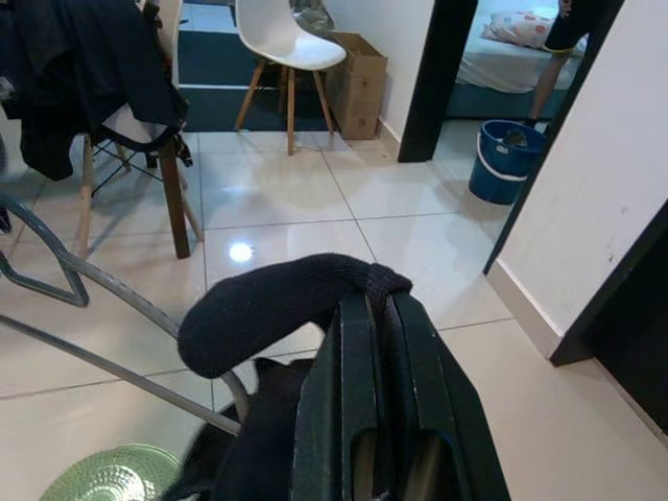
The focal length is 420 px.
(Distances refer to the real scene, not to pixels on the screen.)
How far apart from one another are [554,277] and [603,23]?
536 millimetres

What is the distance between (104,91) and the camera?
856 millimetres

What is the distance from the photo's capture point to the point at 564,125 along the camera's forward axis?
930 millimetres

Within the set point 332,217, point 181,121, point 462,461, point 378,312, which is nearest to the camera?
point 462,461

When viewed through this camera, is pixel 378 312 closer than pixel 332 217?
Yes

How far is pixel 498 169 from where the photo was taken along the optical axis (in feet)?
4.636

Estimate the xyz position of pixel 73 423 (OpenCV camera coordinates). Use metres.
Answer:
(-0.516, 0.355, 0.830)

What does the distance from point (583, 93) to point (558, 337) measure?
54.6 cm

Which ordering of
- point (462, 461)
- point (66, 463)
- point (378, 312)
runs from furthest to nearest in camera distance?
point (66, 463)
point (378, 312)
point (462, 461)

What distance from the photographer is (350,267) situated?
10.5 centimetres

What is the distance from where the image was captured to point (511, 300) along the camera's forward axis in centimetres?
110.5

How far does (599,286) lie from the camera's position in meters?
0.878

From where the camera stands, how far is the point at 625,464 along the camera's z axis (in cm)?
83.4

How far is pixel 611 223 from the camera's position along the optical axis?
846mm

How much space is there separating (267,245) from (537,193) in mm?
738

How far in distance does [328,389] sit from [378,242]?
1.216m

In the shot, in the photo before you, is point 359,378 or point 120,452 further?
point 120,452

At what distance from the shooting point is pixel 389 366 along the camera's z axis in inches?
3.20

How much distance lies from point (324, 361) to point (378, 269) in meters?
0.030

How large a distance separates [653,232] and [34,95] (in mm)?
1268

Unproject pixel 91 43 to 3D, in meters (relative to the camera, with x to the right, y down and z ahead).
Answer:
(-0.469, -0.395, 0.811)

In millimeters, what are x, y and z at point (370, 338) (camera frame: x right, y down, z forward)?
(7, 18, 81)
